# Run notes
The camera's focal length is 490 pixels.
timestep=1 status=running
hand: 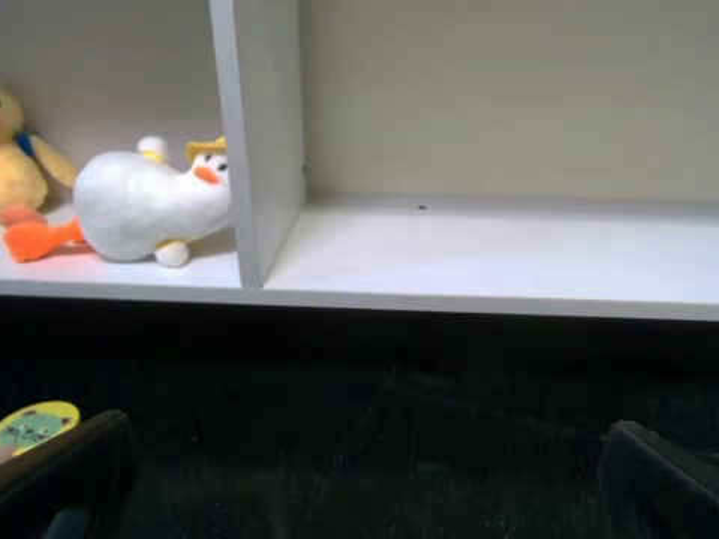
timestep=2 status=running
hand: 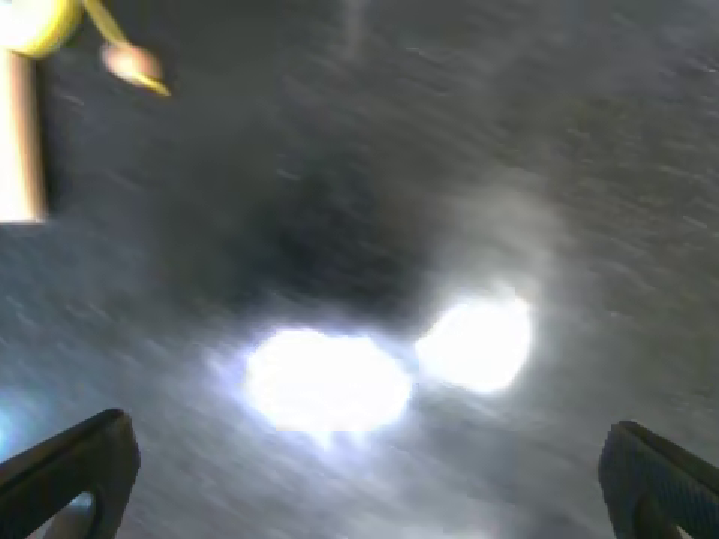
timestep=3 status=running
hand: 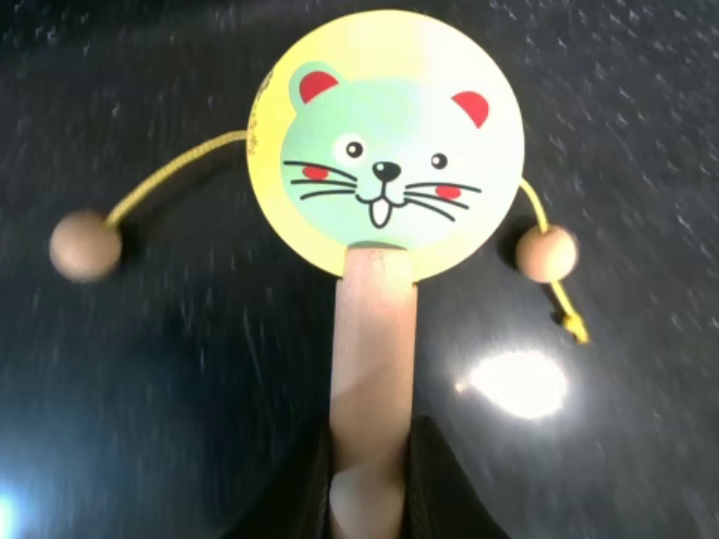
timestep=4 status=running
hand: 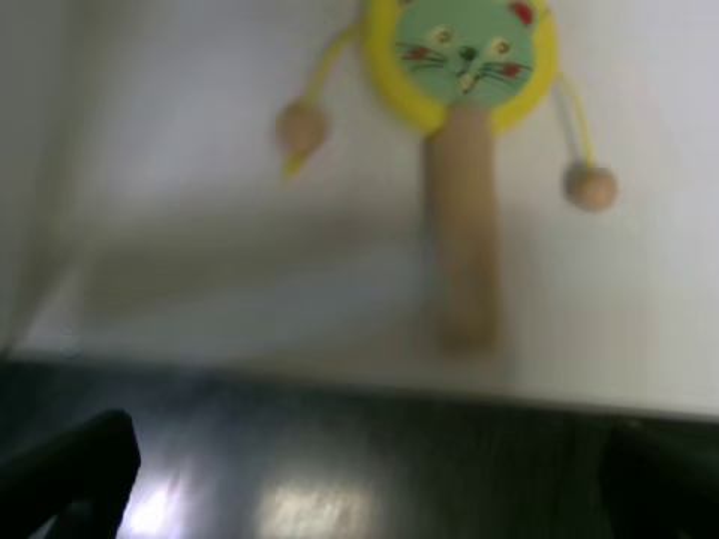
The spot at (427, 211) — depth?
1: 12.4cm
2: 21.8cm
2

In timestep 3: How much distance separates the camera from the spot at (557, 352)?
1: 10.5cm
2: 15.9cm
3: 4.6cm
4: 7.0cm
1

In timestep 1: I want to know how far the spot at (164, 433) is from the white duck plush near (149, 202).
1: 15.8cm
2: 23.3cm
1

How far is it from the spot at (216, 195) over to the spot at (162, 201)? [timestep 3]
1.1cm

